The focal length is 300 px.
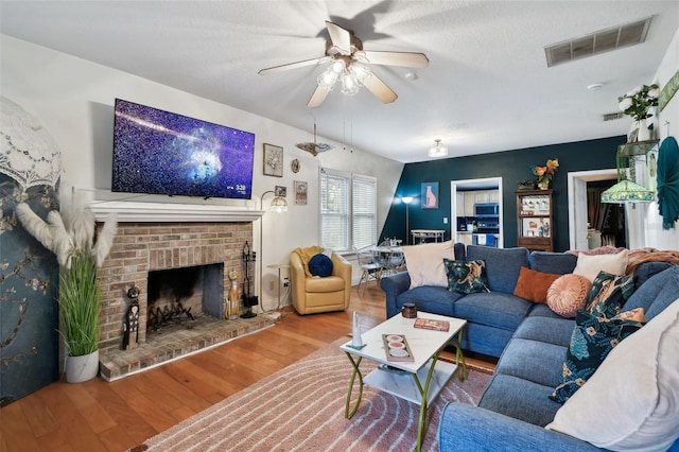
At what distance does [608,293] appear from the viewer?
208 centimetres

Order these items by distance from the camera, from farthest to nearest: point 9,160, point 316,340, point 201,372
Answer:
point 316,340 > point 201,372 > point 9,160

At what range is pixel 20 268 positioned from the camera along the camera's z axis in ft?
7.15

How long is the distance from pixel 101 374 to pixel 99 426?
740mm

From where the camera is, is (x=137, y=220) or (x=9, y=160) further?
(x=137, y=220)

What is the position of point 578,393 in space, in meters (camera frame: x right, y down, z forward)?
(0.74, 0.52, 0.94)

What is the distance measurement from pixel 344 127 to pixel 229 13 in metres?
2.65

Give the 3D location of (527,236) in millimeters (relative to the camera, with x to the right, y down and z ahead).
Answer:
(3576, 191, 5766)

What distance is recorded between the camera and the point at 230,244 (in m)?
3.65

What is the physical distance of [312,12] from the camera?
6.66 feet

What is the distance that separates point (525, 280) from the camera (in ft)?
9.54

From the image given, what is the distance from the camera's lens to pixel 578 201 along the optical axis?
17.9 ft

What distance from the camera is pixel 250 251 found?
3.85 m

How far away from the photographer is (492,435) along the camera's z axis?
3.04 feet

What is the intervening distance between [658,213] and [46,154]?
17.3 ft

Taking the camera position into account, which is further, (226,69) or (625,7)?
(226,69)

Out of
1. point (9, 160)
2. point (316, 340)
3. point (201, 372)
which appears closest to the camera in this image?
point (9, 160)

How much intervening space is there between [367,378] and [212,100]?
11.0 ft

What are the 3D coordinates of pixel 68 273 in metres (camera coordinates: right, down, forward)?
(-2.13, 0.37, 2.38)

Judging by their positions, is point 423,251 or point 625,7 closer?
point 625,7

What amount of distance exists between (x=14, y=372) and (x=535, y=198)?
709 centimetres

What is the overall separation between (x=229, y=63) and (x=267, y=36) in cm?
59

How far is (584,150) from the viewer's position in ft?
17.3
